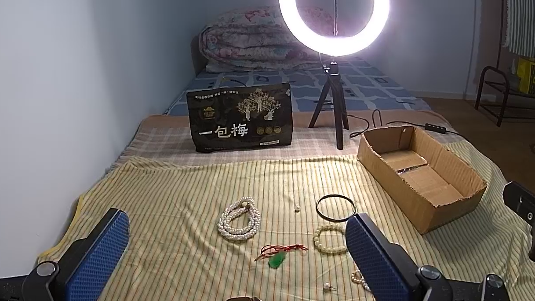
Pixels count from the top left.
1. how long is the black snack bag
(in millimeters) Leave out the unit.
234
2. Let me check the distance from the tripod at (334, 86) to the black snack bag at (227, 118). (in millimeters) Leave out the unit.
265
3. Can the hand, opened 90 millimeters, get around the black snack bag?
no
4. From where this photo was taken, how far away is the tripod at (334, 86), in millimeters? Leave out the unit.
604
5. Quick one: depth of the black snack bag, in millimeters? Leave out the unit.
615
